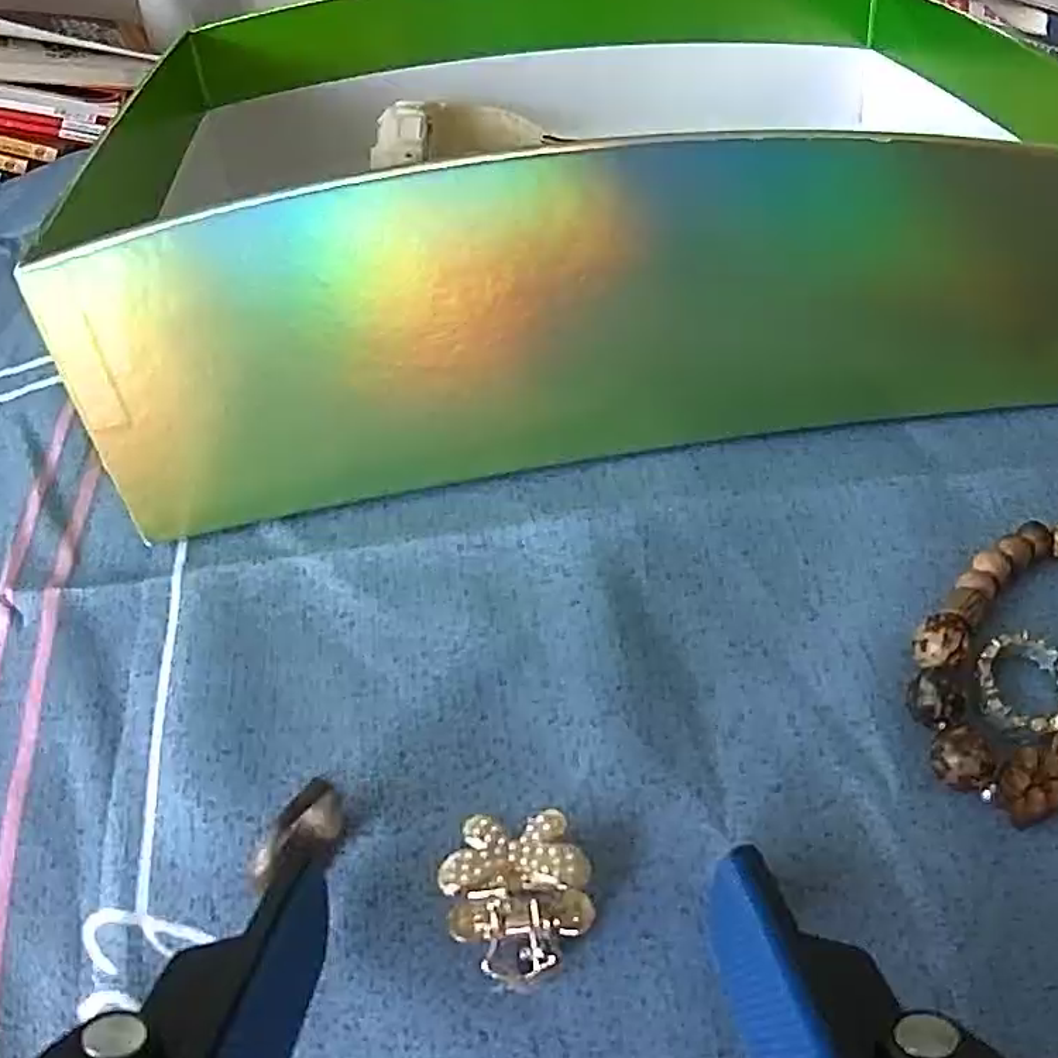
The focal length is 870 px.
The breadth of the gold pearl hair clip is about 2.2 cm.
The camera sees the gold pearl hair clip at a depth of 11.8 cm.
